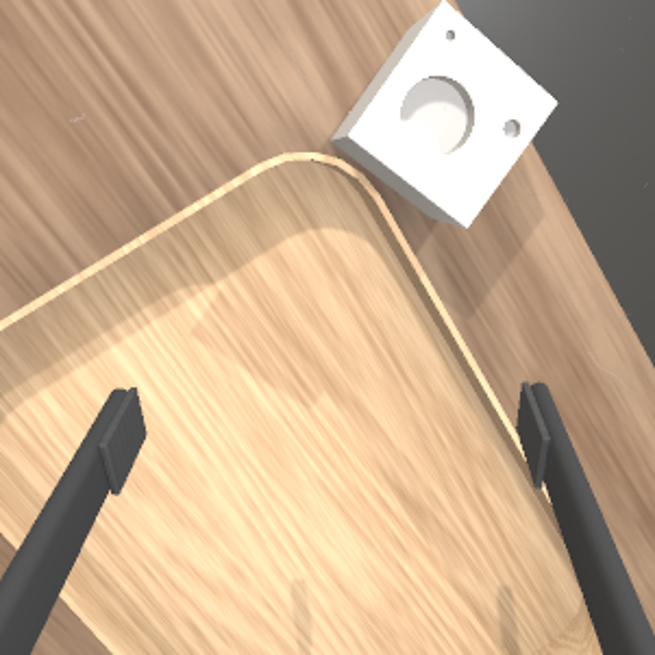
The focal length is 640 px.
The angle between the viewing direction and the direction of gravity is 16°.
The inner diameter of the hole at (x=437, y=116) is 3.3 centimetres.
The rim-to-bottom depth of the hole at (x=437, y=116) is 1.1 centimetres.
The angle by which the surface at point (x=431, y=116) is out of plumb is 90°.
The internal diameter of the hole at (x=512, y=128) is 0.8 centimetres.
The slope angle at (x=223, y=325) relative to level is 0°.
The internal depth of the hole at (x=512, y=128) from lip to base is 0.6 centimetres.
